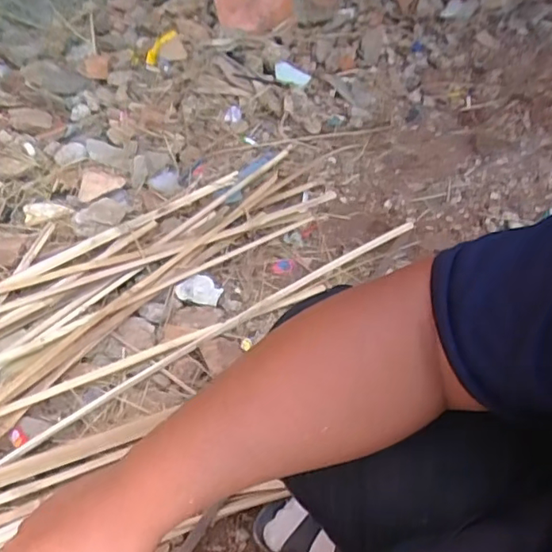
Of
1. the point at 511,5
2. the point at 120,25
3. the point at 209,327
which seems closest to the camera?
the point at 209,327

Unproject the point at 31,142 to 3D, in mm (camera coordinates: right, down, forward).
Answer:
(-514, -281, 1181)

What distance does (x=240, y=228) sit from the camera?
1002 millimetres

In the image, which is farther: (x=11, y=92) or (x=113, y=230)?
(x=11, y=92)

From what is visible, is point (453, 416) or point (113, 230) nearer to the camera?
point (453, 416)

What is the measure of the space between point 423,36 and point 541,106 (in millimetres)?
418

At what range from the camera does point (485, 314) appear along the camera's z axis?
0.316 meters

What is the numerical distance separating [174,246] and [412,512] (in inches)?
26.94

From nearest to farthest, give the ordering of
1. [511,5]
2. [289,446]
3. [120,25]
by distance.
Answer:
[289,446]
[120,25]
[511,5]

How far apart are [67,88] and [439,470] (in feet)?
3.849

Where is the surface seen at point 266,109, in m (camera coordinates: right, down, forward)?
(-0.022, -0.372, 1.257)

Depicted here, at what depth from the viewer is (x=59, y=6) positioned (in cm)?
147.7

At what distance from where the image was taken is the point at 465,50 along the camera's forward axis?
1.512 m

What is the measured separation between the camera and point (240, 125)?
4.090 feet

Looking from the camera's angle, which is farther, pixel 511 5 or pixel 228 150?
pixel 511 5

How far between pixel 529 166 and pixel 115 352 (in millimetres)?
909

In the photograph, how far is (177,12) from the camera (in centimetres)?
160.5

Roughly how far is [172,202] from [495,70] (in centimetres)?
93.0

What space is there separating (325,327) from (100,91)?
1101 mm

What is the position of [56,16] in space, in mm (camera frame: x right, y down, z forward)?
(-570, -675, 1459)

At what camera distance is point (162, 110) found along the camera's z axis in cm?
123.3

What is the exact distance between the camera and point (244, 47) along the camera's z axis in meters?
1.369

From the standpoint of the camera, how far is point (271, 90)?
49.76 inches
